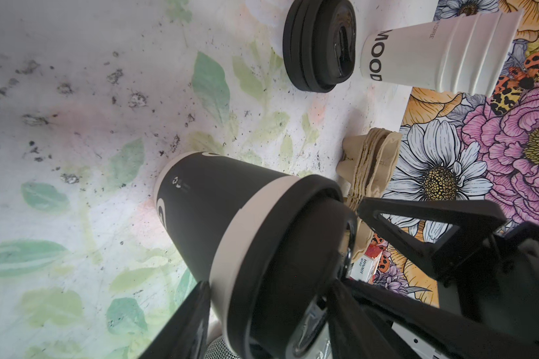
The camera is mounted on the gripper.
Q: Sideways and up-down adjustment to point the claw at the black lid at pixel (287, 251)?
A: 0.6 cm right and 2.3 cm up
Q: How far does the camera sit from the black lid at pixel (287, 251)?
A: 8.6 cm
